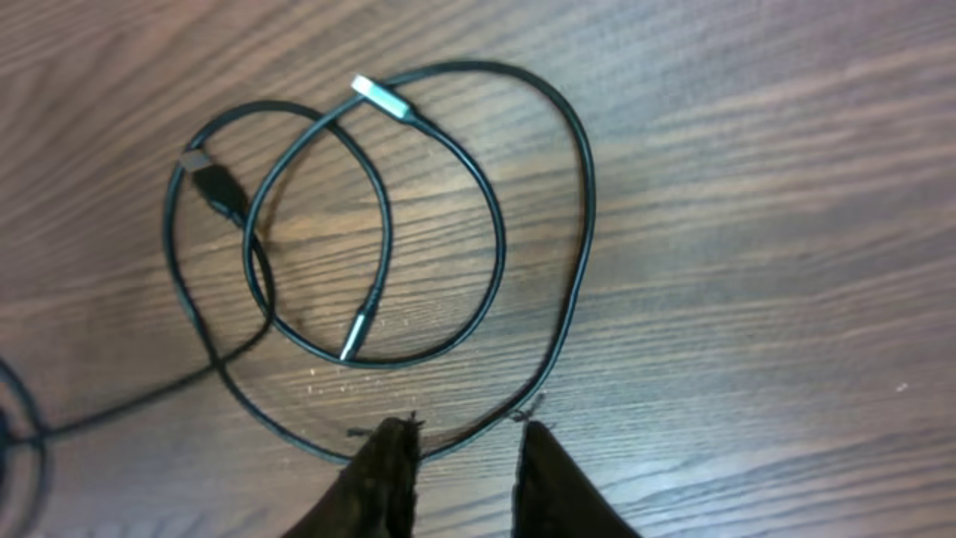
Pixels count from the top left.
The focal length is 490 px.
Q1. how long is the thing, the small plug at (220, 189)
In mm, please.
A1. 49

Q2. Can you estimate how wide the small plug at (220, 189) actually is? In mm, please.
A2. 19

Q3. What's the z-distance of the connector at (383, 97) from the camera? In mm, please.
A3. 230

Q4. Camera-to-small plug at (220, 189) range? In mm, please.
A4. 256

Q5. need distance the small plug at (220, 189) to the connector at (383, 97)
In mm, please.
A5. 103

